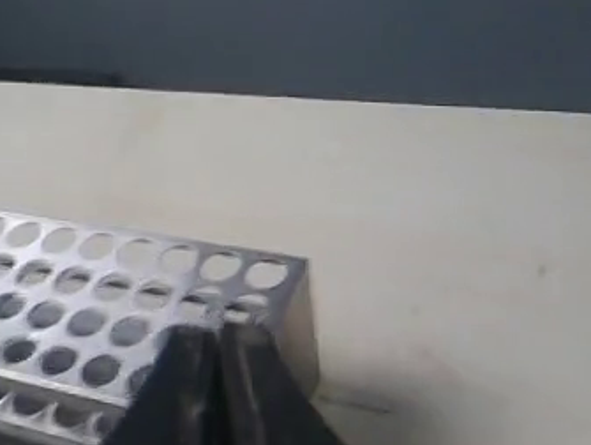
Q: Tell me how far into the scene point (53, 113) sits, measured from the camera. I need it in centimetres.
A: roughly 75.8 cm
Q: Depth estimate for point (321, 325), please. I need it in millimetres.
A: roughly 529 mm
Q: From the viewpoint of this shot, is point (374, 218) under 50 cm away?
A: no
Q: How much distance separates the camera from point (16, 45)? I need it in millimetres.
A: roughly 1251 mm
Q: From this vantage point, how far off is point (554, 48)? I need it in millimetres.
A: roughly 988 mm
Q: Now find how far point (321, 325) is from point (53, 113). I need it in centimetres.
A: roughly 36.2 cm
